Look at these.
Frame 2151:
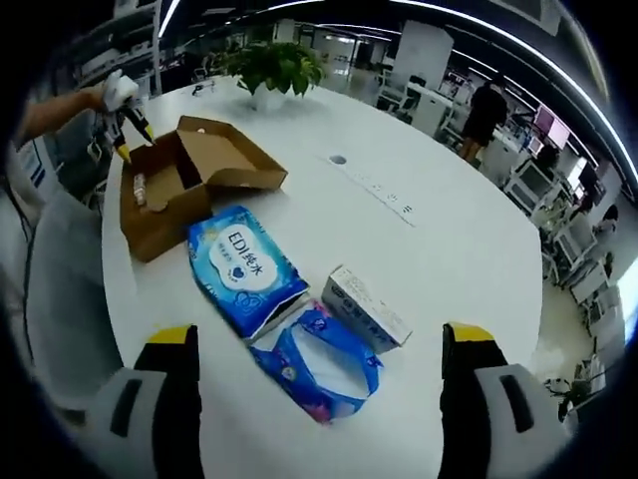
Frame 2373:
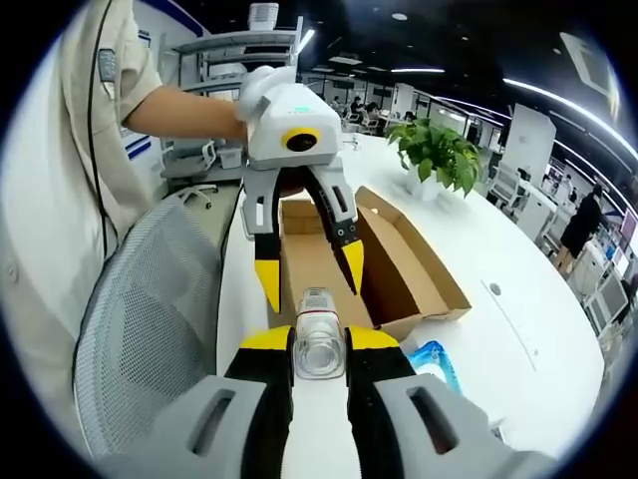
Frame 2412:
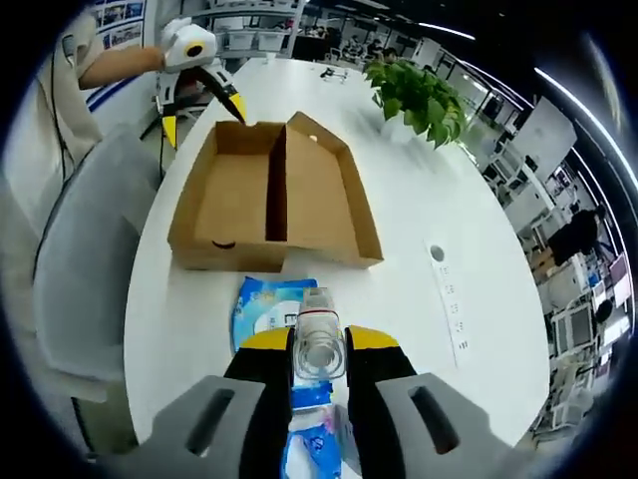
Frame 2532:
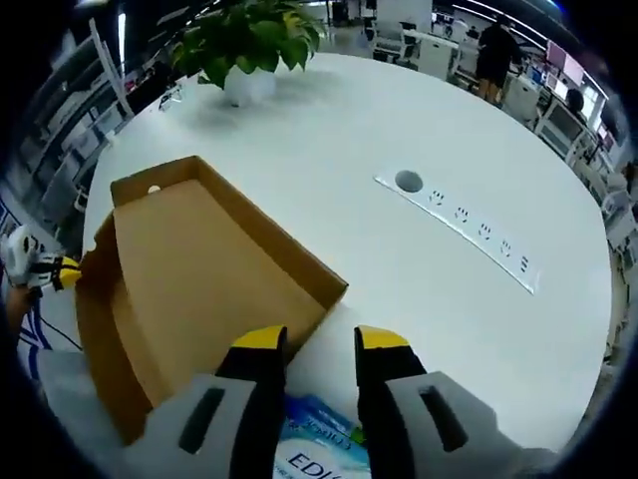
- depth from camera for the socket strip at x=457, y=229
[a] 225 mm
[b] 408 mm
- [a]
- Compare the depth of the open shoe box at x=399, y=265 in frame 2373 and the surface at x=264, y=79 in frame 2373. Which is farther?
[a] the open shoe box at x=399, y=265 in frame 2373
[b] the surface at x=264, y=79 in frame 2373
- [a]
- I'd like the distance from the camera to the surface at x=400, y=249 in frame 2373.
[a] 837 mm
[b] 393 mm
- [b]
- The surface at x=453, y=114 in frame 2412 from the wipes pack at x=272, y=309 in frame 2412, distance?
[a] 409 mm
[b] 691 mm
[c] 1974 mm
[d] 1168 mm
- [b]
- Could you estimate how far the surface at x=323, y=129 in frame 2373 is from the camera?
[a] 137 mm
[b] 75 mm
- [a]
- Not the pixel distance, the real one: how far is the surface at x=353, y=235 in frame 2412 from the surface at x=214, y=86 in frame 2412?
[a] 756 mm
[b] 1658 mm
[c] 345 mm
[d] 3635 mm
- [c]
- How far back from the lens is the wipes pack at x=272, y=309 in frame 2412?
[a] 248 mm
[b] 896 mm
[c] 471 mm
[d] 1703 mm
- [a]
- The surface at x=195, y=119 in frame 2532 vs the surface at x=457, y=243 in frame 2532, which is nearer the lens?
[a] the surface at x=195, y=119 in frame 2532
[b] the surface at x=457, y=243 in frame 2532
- [b]
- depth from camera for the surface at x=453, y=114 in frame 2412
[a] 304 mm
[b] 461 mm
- [b]
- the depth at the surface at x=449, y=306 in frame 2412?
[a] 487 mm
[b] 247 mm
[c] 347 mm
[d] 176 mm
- [c]
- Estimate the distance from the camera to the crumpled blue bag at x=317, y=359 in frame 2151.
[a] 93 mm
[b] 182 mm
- [b]
